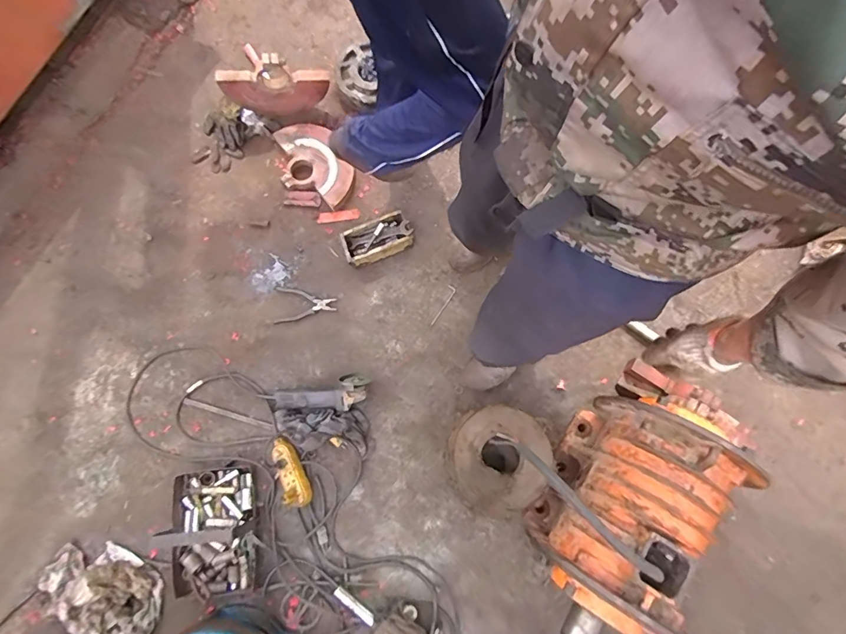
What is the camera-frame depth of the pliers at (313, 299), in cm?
137.8
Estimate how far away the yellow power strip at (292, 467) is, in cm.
122.7
